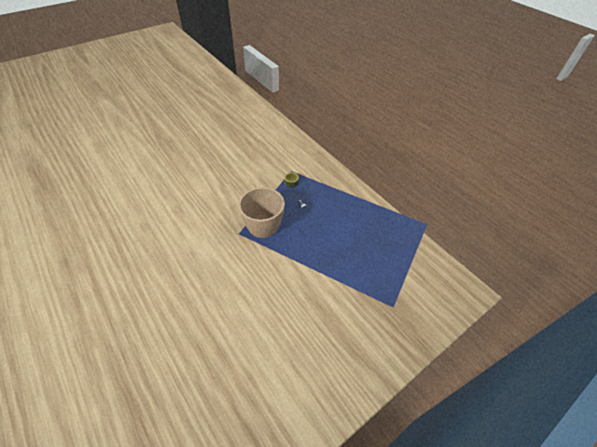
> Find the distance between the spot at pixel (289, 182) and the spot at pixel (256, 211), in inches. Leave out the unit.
4.7
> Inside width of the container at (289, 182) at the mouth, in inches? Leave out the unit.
1.1
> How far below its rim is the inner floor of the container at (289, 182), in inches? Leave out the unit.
0.6
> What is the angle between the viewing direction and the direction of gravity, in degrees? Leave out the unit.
39
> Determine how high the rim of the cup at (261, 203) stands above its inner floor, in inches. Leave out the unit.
2.8
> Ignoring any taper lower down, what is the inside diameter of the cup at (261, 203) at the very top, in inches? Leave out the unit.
3.5
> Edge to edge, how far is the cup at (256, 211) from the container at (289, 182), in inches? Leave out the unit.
3.7
